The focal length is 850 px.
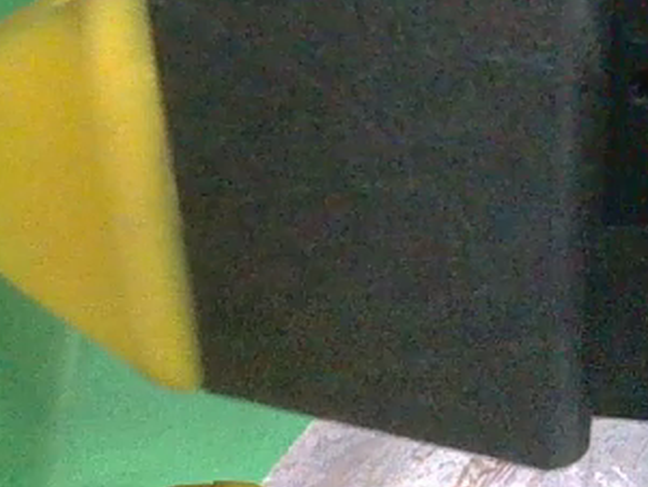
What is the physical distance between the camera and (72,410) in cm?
11.1

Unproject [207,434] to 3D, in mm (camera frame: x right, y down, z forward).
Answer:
(-18, 30, 131)

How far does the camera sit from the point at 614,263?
7.5 centimetres

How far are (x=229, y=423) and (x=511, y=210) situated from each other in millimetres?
82

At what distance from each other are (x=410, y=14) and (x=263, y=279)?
2.3 centimetres

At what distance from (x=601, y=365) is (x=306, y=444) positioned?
0.081 meters

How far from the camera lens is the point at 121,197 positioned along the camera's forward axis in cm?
6.3

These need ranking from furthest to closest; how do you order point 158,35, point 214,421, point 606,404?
point 214,421, point 606,404, point 158,35

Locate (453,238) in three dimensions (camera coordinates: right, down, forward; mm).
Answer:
(9, 0, 66)

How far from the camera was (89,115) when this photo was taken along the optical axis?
0.061 meters

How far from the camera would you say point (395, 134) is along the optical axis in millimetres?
62

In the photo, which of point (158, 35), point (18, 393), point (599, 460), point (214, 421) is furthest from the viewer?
point (599, 460)

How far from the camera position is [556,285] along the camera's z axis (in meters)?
0.068

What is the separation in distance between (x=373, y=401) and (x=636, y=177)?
0.028m

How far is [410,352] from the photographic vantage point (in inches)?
2.75

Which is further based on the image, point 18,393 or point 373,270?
point 18,393

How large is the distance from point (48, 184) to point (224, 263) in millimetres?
17

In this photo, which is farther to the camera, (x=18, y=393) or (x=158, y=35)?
(x=18, y=393)

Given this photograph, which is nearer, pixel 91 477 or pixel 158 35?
pixel 158 35

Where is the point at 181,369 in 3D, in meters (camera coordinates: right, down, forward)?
(-0.012, 0.010, 0.070)

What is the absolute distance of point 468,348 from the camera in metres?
0.070

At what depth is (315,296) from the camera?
67mm

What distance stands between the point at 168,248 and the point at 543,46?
3.1 cm
